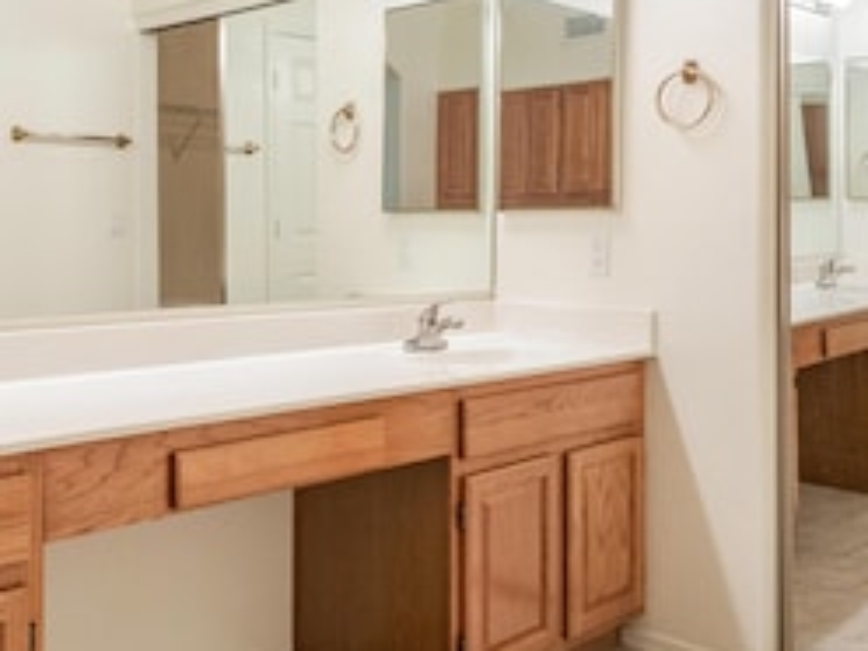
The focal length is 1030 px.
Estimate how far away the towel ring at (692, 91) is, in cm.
264.5
